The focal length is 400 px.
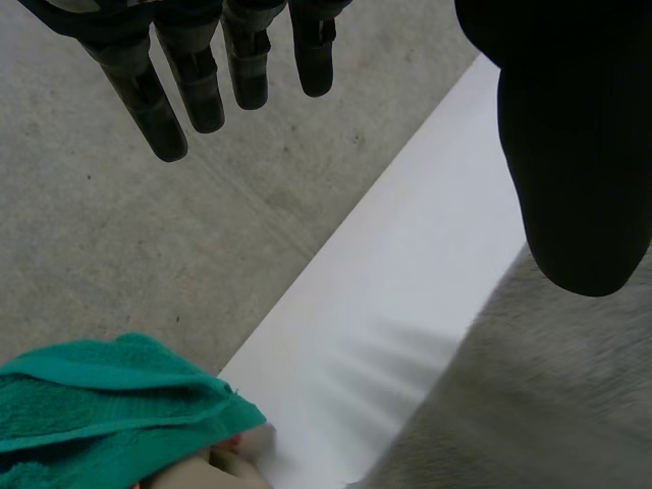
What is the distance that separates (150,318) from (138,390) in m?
0.330

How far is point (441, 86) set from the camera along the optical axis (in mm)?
790

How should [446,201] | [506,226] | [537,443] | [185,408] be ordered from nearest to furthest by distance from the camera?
[537,443] < [185,408] < [506,226] < [446,201]

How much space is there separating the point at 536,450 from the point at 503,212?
20.4 cm

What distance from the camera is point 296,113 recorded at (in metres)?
0.664

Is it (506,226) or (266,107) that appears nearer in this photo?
(506,226)

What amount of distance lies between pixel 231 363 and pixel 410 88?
586 mm

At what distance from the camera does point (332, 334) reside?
1.362ft

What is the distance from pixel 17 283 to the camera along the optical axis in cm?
50.3

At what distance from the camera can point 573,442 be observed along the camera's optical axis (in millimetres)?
180

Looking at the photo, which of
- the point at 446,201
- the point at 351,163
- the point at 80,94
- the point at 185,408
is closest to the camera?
the point at 185,408

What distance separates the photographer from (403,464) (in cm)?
23.3

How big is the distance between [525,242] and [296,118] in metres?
0.470

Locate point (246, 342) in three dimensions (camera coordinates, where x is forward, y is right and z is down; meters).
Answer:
(0.610, -0.124, 0.145)

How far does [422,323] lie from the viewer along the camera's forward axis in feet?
1.037

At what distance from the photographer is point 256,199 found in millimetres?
632

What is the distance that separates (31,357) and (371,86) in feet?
2.119

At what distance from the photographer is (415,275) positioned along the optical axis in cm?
37.6

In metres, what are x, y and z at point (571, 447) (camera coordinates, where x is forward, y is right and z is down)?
(0.179, 0.110, 0.090)

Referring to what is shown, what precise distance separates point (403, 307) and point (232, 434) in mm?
172

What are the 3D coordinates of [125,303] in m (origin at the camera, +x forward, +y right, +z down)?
(0.553, -0.280, 0.077)

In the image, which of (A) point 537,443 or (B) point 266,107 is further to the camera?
(B) point 266,107

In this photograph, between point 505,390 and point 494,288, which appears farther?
point 494,288
